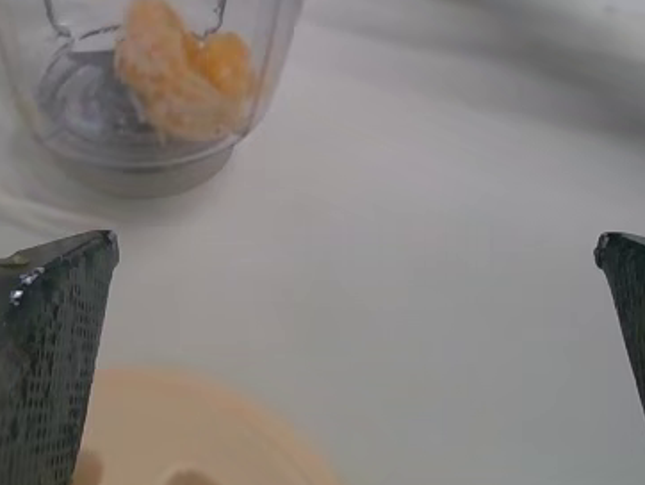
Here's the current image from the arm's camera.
Estimate how far from the lens the point at (271,476) is. Use centimeters. A rough figure will do.
17

Not the pixel distance, the real one: how far is the point at (271,476) from the point at (248,175), in centimeters? A rough figure will do.
13

Please verify whether the lens is less than 40 cm from the point at (102,47).
yep

Looking at this photo, would you say the point at (248,175) is nearer to the camera than the point at (560,15)?
yep

What depth would a depth sensor at the camera report for the point at (628,75), in centimeters? A rough figure will do.
36

Need to know the nearer one: the point at (11,427) or the point at (382,11).
point at (11,427)

Next, the distance between the point at (628,75) and the point at (560,15). Use centimeters. A rough figure will do.
6

